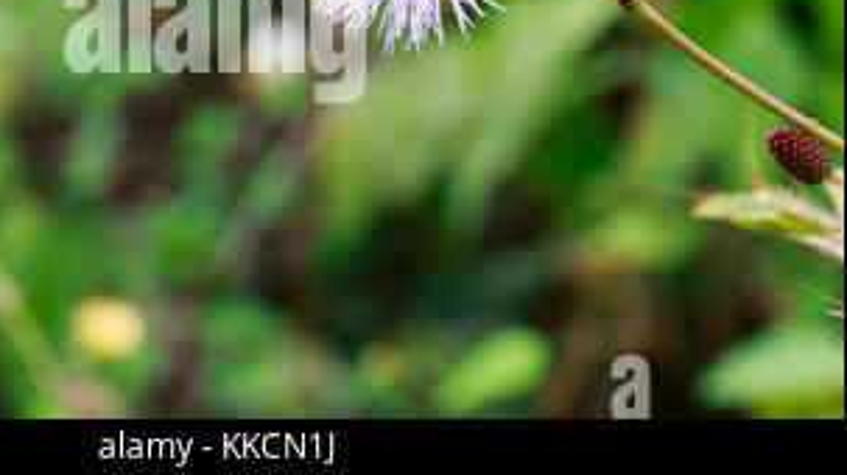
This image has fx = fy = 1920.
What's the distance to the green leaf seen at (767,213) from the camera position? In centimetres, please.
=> About 18.6 centimetres.
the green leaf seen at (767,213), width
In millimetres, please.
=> 4 millimetres or so.
